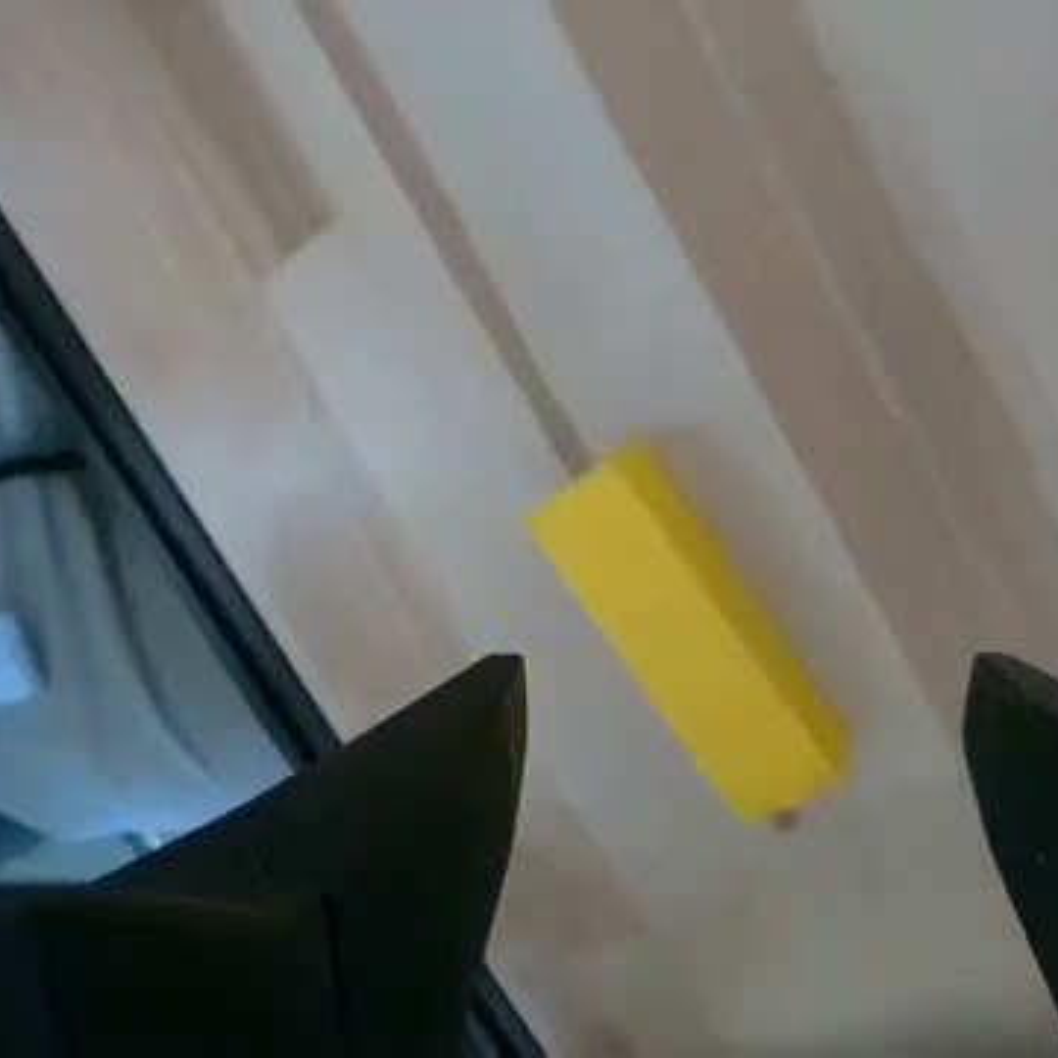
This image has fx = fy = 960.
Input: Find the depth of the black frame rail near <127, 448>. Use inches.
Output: 8.9 in
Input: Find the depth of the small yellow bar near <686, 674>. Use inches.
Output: 6.9 in
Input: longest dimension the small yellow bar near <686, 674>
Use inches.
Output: 2.9 in
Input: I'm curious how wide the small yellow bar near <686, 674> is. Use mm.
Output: 27 mm
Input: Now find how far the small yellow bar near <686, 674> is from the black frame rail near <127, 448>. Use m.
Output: 0.149 m
